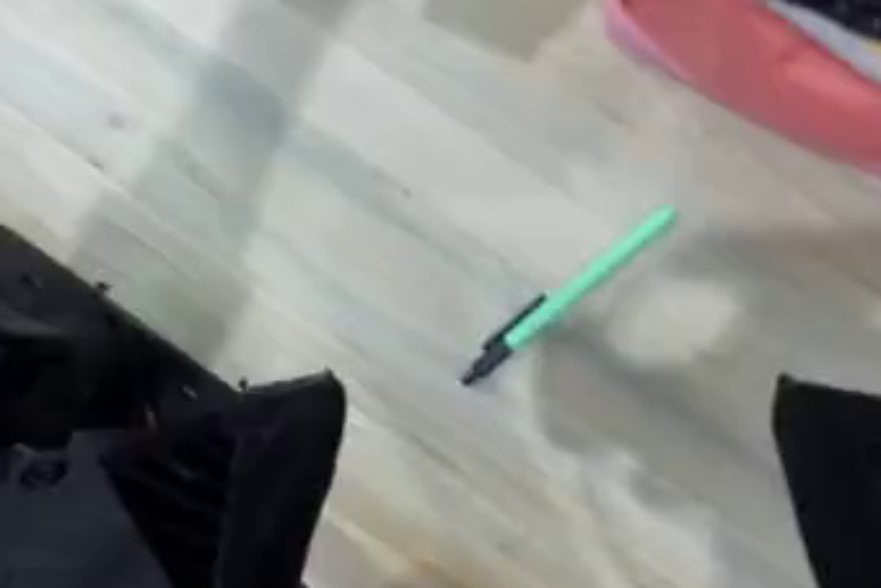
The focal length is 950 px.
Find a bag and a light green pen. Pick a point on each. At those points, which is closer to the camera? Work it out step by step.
Bag: at (825, 63), depth ≈ 39.8 cm
Light green pen: at (542, 312), depth ≈ 50.1 cm
Compare the depths: 39.8 < 50.1
Answer: bag
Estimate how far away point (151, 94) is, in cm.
53.3
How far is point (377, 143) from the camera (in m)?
0.516
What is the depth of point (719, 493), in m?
0.504
